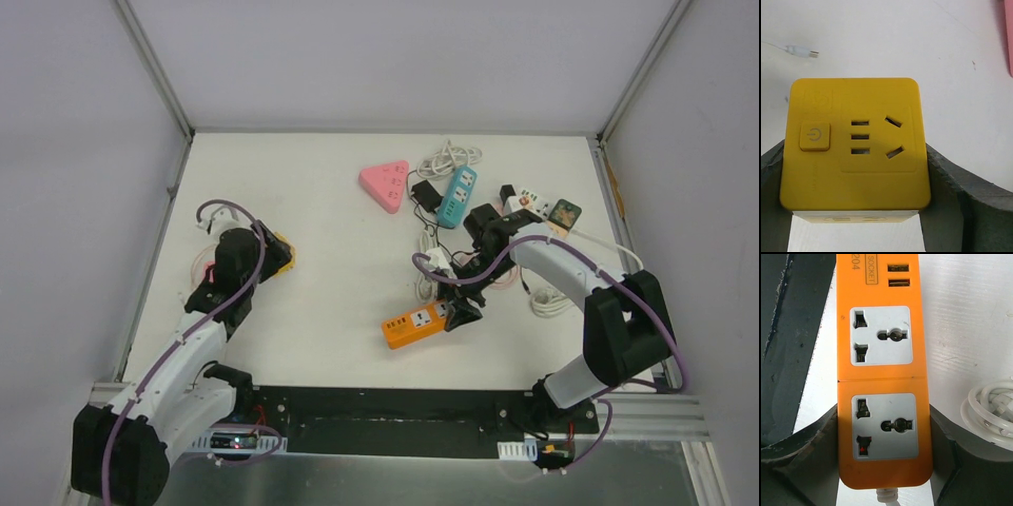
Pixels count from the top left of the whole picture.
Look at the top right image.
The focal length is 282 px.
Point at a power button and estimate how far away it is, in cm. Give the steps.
Position in the image: (816, 137)
Opposite edges: (800, 136), (829, 136)
Span in pixels = 829 - 800 = 29 px
True span ≈ 1.2 cm
Depth = focal length · true span / span in pixels = 282 · 1.2 / 29 = 11.7 cm
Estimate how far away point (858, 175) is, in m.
0.11
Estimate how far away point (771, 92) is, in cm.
24.1
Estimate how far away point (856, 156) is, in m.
0.11
